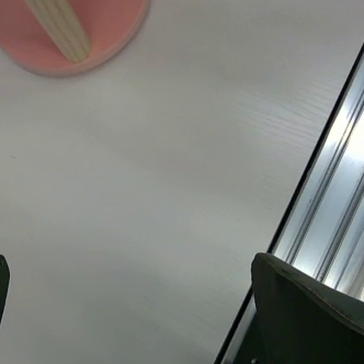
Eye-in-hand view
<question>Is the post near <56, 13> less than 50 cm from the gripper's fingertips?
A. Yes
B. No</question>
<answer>A. Yes</answer>
